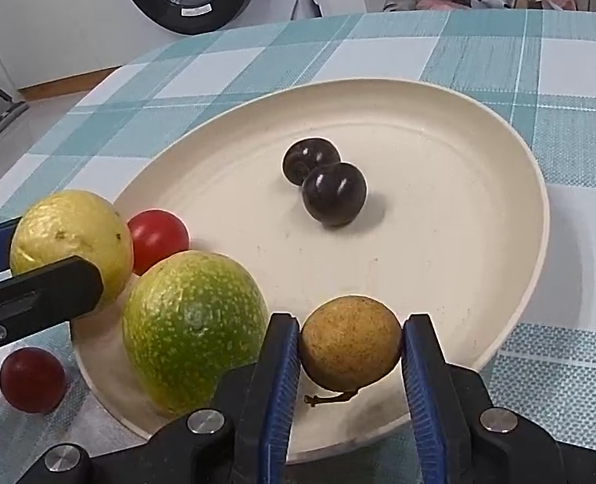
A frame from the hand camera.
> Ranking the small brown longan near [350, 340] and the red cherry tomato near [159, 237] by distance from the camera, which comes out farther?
Probably the red cherry tomato.
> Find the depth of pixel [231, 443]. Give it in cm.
7.6 cm from the camera.
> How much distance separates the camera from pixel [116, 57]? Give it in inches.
Its depth is about 64.0 in.
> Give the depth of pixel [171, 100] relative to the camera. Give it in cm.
It's roughly 36.4 cm from the lens.
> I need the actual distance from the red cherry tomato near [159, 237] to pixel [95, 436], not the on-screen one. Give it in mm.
Around 88 mm, point to point.
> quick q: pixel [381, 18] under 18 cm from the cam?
no
